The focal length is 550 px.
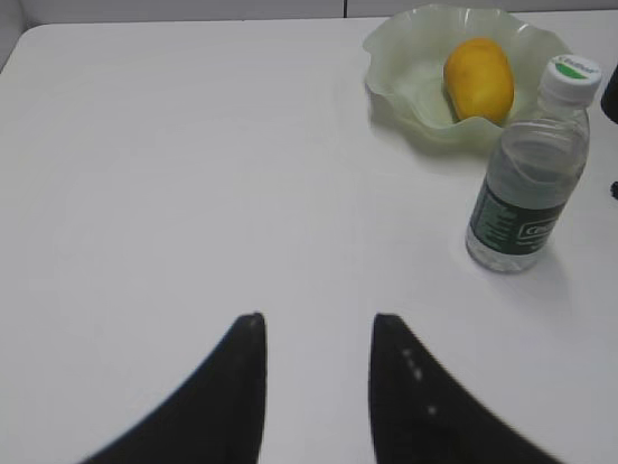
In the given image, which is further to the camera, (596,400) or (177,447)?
(596,400)

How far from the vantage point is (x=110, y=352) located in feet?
1.239

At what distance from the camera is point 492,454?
0.071m

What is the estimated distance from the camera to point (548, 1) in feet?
2.311

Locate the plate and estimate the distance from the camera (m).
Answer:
(394, 64), 0.579 m

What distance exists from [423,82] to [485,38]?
7.4cm

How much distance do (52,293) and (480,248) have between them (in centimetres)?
32.0

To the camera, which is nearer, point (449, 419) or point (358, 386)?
point (449, 419)

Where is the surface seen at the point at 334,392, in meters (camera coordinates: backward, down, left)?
(-0.363, 0.104, -0.016)

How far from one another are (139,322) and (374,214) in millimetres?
205

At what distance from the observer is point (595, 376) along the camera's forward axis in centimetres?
37.6

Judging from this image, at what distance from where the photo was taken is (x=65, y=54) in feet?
2.019

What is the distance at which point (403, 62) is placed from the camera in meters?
0.589

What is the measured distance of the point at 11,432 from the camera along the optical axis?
1.123ft

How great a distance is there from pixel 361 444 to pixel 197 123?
1.110 ft

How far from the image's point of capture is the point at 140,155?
0.508m

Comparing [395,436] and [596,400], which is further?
[596,400]

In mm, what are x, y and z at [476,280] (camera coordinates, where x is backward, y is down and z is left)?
(-424, 37, -127)
